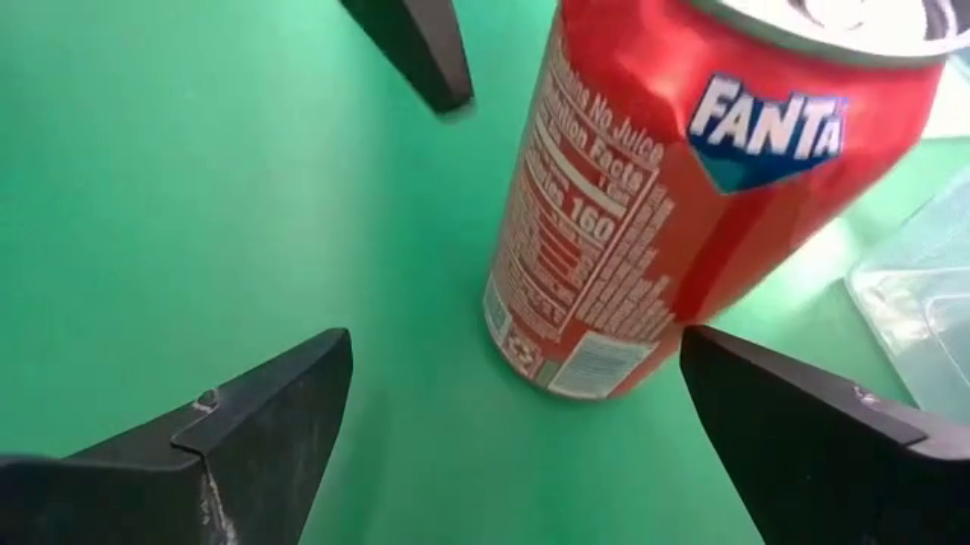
What is the distance that the fingertips are from the red cylindrical metal soda can at pixel <729, 111>? Use centimetres.
6
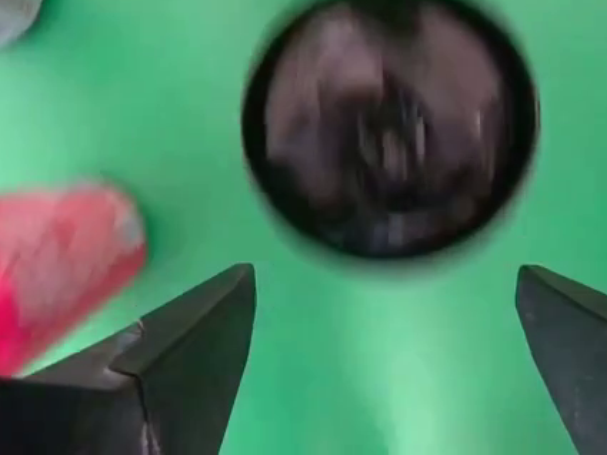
What is the distance that the fingertips are from the red can at pixel <7, 263>? Use centimetres.
12
